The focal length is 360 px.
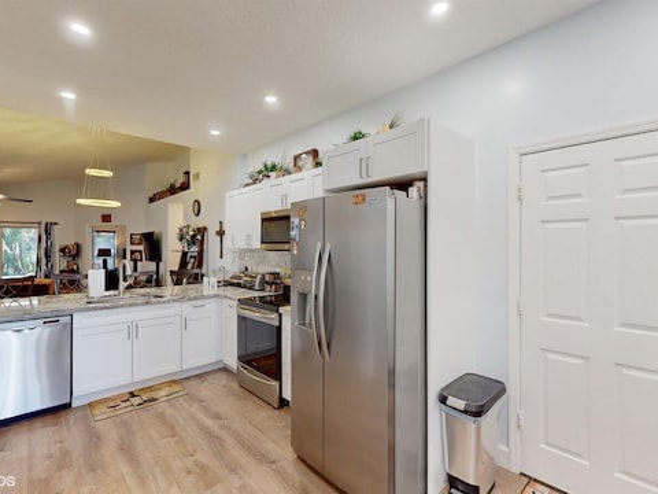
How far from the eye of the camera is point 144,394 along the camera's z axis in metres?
3.62

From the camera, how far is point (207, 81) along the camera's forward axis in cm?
299

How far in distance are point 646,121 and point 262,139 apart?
373cm

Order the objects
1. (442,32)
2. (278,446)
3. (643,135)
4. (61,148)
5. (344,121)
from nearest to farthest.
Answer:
(643,135) → (442,32) → (278,446) → (344,121) → (61,148)

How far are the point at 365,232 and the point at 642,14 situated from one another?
1860 millimetres

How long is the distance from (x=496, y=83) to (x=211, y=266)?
496 cm

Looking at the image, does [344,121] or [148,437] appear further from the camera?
[344,121]

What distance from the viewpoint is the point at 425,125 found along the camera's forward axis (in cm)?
211

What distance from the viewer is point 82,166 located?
8.02 m

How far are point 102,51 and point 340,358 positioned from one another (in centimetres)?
261

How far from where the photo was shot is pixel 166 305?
12.7 feet

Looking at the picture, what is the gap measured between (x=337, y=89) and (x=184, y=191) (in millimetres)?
5030

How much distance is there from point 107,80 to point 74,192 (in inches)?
343

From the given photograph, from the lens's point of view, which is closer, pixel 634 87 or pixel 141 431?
pixel 634 87

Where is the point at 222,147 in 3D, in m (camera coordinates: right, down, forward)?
(-1.42, -1.34, 4.91)

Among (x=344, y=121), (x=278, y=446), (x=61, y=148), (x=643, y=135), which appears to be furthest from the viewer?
(x=61, y=148)

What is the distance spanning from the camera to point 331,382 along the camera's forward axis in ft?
7.46

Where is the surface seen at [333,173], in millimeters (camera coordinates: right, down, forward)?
(42, -566, 2785)

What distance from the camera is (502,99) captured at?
7.87ft

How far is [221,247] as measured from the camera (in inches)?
225

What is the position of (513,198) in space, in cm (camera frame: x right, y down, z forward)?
(120, -32, 232)

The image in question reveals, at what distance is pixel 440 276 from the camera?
220cm

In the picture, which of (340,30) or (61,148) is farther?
(61,148)
